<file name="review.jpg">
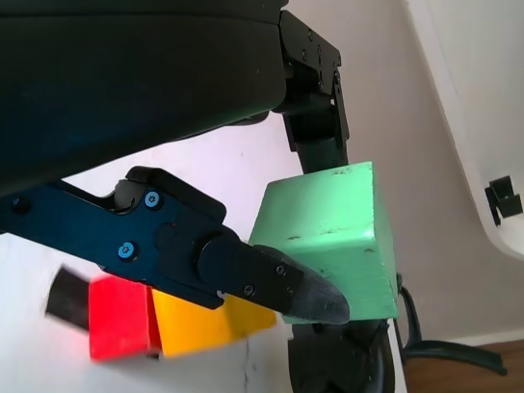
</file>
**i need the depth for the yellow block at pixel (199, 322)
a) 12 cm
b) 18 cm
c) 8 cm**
b

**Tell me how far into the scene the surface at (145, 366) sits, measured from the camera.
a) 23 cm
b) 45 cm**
a

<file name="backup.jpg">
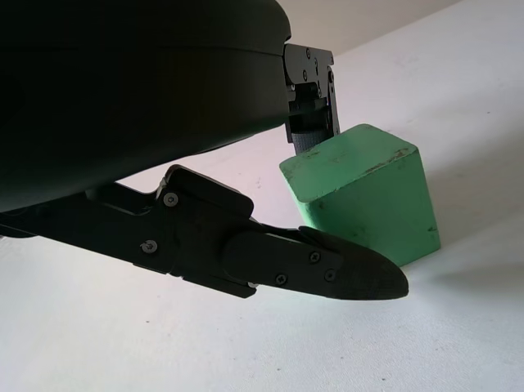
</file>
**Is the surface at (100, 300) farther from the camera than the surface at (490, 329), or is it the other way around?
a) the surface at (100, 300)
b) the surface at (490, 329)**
a

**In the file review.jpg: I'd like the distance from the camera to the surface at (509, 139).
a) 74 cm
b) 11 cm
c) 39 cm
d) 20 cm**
a

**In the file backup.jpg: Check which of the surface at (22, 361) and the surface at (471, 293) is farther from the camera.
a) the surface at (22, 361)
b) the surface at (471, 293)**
a

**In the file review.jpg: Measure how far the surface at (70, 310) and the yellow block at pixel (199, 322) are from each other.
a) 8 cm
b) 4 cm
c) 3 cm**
a

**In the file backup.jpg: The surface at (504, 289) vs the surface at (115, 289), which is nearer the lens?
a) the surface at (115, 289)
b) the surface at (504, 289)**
b

